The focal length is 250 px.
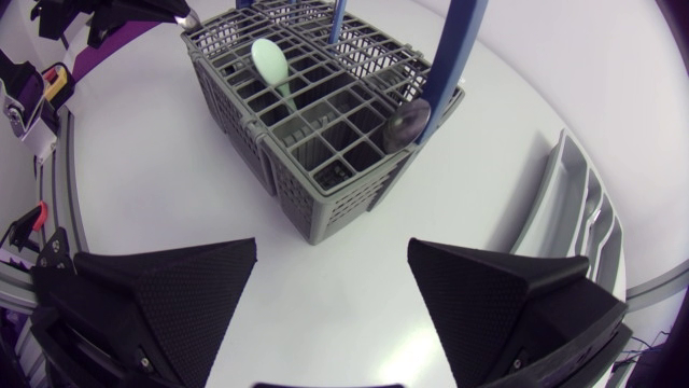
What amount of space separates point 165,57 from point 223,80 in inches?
13.43

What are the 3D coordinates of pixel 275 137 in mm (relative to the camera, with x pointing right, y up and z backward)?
(-30, 23, -120)

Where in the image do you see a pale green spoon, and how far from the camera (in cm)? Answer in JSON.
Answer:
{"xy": [270, 59], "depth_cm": 13.1}

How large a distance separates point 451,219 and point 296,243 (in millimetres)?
168

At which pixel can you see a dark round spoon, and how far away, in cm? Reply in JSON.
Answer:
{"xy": [407, 125], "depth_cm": 10.8}

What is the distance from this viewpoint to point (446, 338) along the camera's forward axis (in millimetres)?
68

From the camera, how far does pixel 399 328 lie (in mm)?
191

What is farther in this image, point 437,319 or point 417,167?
point 417,167

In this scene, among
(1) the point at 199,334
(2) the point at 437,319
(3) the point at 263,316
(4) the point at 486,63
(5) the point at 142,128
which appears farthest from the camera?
(4) the point at 486,63

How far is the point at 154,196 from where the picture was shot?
0.709ft

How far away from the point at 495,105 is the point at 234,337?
512mm

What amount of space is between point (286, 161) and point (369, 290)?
0.151 m

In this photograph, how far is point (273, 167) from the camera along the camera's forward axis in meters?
0.153

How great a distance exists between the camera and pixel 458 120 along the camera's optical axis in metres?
0.323

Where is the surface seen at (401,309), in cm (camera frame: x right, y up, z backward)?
(6.2, -11.9, -20.0)

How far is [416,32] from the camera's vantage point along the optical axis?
0.438 meters

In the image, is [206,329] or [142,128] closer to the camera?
[206,329]

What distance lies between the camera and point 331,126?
130mm

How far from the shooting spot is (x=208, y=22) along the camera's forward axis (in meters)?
0.176
